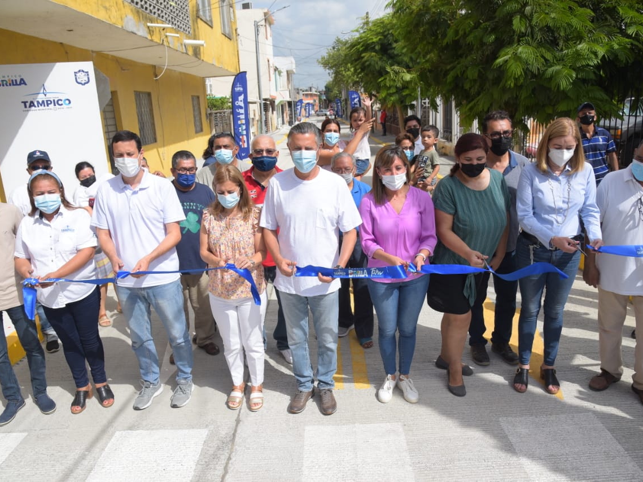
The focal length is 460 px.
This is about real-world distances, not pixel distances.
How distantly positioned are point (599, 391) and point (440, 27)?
5.73 meters

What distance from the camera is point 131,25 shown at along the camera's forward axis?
7614 millimetres

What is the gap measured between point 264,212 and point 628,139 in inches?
276

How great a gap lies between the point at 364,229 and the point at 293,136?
2.69 feet

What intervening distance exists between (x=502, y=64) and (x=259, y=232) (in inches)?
180

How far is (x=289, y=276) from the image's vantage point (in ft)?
10.4

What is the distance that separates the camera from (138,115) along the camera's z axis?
38.2 feet

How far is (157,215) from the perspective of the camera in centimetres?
334

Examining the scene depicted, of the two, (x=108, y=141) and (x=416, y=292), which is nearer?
(x=416, y=292)

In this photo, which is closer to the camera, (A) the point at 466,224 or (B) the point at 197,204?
(A) the point at 466,224

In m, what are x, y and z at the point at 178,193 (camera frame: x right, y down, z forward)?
(-1.25, -0.42, 4.05)

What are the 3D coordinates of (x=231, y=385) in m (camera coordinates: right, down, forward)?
(-0.75, 1.21, 3.88)

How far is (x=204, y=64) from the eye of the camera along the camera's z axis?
44.1 ft

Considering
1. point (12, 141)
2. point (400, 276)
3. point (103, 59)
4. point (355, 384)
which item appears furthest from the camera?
point (103, 59)

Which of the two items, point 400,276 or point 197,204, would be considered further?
point 197,204

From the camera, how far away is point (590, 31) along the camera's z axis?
239 inches

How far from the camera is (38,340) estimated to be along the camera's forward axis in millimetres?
3569

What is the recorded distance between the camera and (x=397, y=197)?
3.28 m

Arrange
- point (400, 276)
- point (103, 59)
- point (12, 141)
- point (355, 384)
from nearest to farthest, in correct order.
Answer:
point (400, 276), point (355, 384), point (12, 141), point (103, 59)

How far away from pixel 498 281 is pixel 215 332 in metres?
2.77

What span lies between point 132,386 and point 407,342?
2342mm

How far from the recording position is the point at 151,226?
334 cm

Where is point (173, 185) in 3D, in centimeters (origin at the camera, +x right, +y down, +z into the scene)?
(-122, -45, 380)
